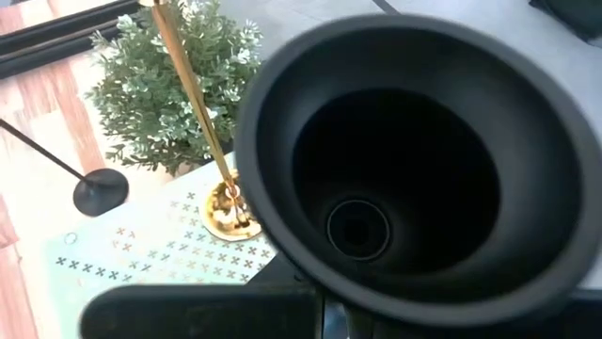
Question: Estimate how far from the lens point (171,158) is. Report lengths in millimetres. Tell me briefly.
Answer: In camera coordinates, point (171,158) has a depth of 303 millimetres.

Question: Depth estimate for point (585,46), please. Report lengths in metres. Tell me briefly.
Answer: Measured from the camera, point (585,46) is 1.834 metres away.

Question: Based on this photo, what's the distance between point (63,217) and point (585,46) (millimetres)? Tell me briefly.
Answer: The direct distance between point (63,217) and point (585,46) works out to 2608 millimetres.

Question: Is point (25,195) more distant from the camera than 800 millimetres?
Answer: No

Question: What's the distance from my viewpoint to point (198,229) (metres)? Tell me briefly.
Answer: The range from the camera to point (198,229) is 0.260 metres.

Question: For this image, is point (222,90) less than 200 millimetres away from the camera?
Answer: No

